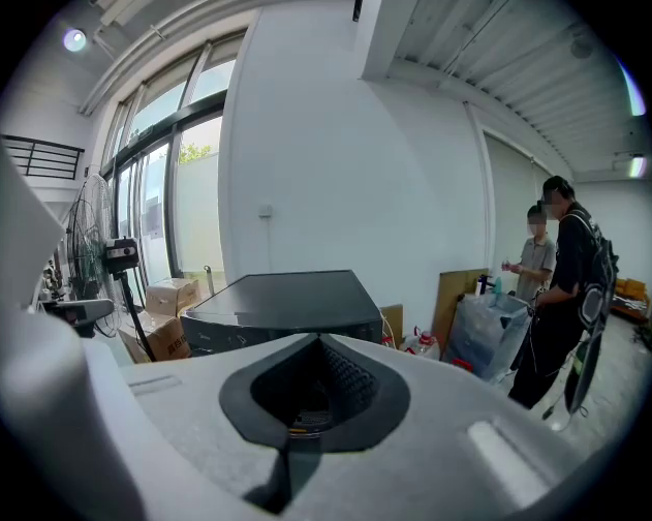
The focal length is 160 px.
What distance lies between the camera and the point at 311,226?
101.9cm

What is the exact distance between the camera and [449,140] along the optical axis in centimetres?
89.6

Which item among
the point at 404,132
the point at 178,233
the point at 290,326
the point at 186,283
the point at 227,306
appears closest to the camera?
the point at 290,326

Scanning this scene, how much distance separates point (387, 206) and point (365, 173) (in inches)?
10.79

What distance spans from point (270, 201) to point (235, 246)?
0.422 meters

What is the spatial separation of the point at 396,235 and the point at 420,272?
1.184 feet

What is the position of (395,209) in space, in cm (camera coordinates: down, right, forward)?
(-35.4, 48.3, 100.5)

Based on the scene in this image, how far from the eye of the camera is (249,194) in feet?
3.199

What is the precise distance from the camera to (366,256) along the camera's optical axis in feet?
3.494

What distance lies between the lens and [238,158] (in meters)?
0.921

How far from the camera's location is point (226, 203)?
0.966 meters

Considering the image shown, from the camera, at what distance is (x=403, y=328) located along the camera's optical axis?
1.202 meters

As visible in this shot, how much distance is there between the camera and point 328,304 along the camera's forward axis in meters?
0.435

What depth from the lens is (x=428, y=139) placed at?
2.951ft

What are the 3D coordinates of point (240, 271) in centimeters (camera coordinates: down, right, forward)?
(8.4, -64.1, 107.6)

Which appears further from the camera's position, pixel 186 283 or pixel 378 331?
pixel 186 283

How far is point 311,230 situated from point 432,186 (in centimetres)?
96.6

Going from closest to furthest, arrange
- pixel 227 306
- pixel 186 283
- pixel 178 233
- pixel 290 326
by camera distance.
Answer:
1. pixel 290 326
2. pixel 227 306
3. pixel 186 283
4. pixel 178 233

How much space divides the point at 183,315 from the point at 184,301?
3.305ft

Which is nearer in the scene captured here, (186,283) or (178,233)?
(186,283)

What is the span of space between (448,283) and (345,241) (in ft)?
3.168

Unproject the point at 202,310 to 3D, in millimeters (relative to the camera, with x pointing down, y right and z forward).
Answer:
(158, -382, 394)
